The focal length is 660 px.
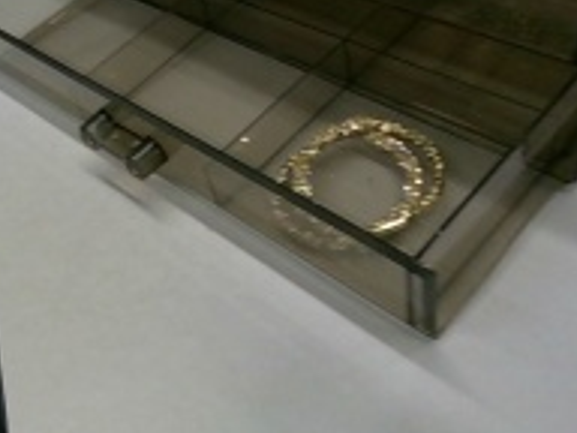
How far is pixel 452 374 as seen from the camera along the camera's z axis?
0.520 ft

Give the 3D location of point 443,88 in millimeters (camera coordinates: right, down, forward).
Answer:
(46, -38, 202)

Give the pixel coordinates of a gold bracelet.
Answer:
(362, 172)

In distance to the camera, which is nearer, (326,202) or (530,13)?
(530,13)

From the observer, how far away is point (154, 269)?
0.639ft

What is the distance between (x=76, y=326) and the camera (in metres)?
0.18

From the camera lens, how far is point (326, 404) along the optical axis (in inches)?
6.22

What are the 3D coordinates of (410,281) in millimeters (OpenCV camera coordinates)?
(27, 15, 148)

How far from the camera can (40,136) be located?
0.25 meters

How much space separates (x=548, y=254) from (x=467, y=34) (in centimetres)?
6.3

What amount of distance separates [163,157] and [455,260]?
93 mm

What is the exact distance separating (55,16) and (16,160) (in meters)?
0.09

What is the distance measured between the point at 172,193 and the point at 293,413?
0.291 feet

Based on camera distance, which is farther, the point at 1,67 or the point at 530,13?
the point at 1,67

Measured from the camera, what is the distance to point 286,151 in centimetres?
21.6

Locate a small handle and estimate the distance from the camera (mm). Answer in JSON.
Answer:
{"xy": [124, 142], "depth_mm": 208}

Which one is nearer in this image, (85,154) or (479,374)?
(479,374)

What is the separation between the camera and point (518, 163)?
0.17m

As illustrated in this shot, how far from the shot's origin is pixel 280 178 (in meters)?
0.21
